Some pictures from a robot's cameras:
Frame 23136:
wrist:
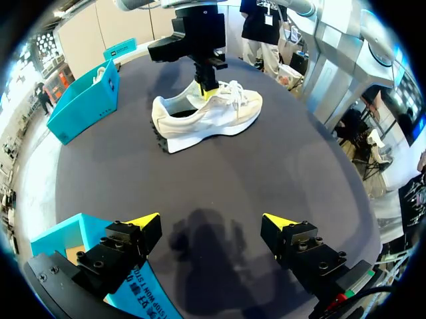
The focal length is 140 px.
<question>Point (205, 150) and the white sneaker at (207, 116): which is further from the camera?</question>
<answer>point (205, 150)</answer>
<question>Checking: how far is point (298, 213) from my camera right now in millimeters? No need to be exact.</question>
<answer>about 247 mm</answer>
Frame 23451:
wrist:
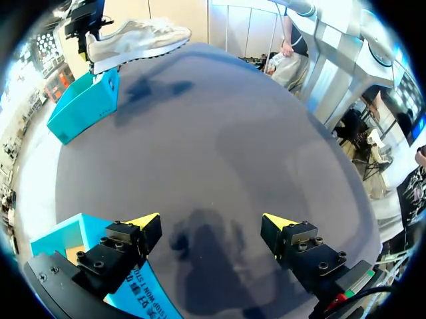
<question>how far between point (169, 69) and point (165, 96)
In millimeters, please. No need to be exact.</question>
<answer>about 245 mm</answer>
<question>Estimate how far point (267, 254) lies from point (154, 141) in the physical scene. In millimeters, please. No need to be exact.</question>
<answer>about 357 mm</answer>
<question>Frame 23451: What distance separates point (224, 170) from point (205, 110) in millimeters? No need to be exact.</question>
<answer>about 194 mm</answer>
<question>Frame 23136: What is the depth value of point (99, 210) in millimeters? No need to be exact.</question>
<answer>about 240 mm</answer>
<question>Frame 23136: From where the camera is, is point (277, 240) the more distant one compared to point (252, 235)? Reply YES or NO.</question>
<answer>NO</answer>
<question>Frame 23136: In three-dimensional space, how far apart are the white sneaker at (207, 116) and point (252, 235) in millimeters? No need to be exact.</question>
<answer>about 244 mm</answer>
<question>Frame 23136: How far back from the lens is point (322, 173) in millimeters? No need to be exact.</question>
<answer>about 290 mm</answer>
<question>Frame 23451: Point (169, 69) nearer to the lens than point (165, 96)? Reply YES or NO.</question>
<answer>NO</answer>
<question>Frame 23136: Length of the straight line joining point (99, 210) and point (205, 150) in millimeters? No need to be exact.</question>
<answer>about 299 mm</answer>
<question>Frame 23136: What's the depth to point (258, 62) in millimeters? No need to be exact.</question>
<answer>about 2038 mm</answer>
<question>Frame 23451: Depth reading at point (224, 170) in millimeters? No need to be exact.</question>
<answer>about 295 mm</answer>
